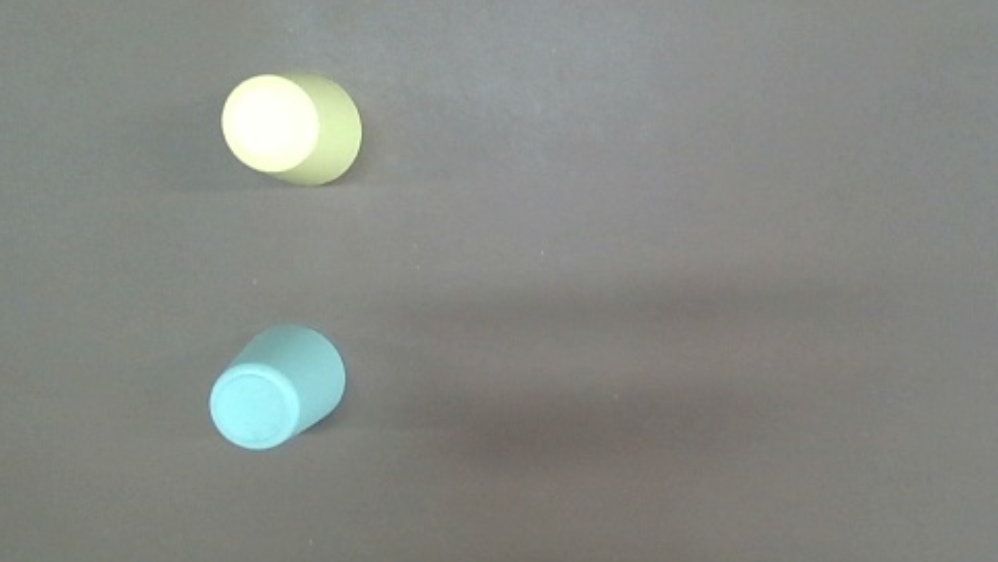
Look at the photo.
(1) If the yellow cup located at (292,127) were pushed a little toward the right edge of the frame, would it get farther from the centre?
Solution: No.
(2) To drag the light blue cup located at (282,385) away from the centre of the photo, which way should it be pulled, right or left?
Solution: Left.
